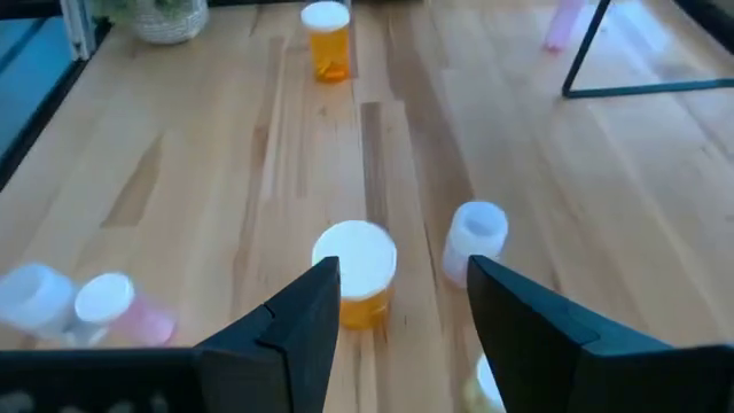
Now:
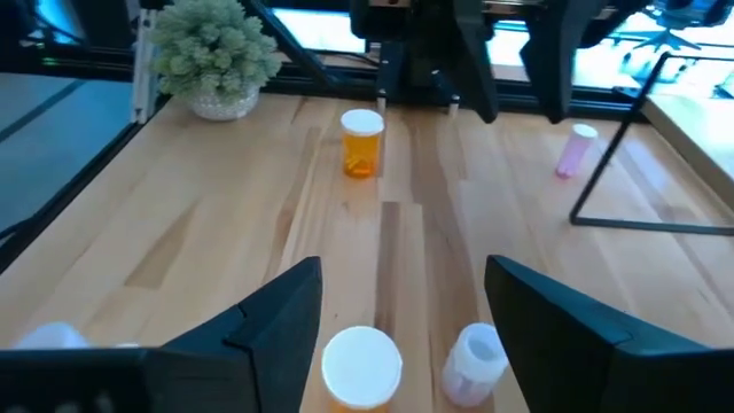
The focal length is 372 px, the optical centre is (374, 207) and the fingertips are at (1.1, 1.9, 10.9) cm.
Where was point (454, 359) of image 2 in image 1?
[451, 241]
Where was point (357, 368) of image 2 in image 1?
[351, 260]
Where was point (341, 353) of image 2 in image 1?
[333, 247]
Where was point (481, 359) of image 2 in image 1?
[479, 236]
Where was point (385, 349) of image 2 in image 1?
[379, 240]
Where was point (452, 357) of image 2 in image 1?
[449, 241]
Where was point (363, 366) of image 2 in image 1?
[357, 258]
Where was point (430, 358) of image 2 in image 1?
[428, 248]
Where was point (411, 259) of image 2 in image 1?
[398, 157]
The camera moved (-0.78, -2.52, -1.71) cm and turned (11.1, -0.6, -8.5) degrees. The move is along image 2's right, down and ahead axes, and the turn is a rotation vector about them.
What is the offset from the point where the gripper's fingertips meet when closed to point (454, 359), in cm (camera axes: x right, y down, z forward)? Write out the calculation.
Same point in image 1: (451, 241)
Lens distortion: small
Corrected for the turn = (451, 241) rotated by (-11.1, 0.6, 8.5) degrees = (447, 328)
Disparity in y = 328 − 359 = -31 px
Pixels from centre = 328 − 207 = 121 px
Depth = (focal length × move down − pixels from centre × move ahead) / disparity = (372 × (-2.52) − 121 × (-1.71)) / (-31) = (-937.44 − (-206.91)) / (-31) = -730.53 / (-31) = 23.6 cm
Right of the camera = (x − centre x) × depth / focal length = (454 − 374) × 23.6 / 372 = 5.1 cm
Down from the camera = (y − centre y) × depth / focal length = (359 − 207) × 23.6 / 372 = 9.6 cm
Offset = (right, down, depth) − fingertips = (5.1, 9.6, 23.6) − (1.1, 1.9, 10.9) = (4.0, 7.7, 12.7) cm
Would closing now pinch that exact spot? no
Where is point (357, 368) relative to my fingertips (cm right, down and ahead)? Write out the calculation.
Same point in image 1: (351, 260)
Lens distortion: small
Corrected for the turn = (351, 260) rotated by (-11.1, 0.6, 8.5) degrees = (340, 332)
Disparity in y = 332 − 368 = -36 px
Pixels from centre = 332 − 207 = 125 px
Depth = (focal length × move down − pixels from centre × move ahead) / disparity = (372 × (-2.52) − 125 × (-1.71)) / (-36) = (-937.44 − (-213.75)) / (-36) = -723.69 / (-36) = 20.1 cm
Right of the camera = (x − centre x) × depth / focal length = (357 − 374) × 20.1 / 372 = -0.9 cm
Down from the camera = (y − centre y) × depth / focal length = (368 − 207) × 20.1 / 372 = 8.7 cm
Offset = (right, down, depth) − fingertips = (-0.9, 8.7, 20.1) − (1.1, 1.9, 10.9) = (-2.0, 6.8, 9.2) cm
Would closing now pinch that exact spot? no
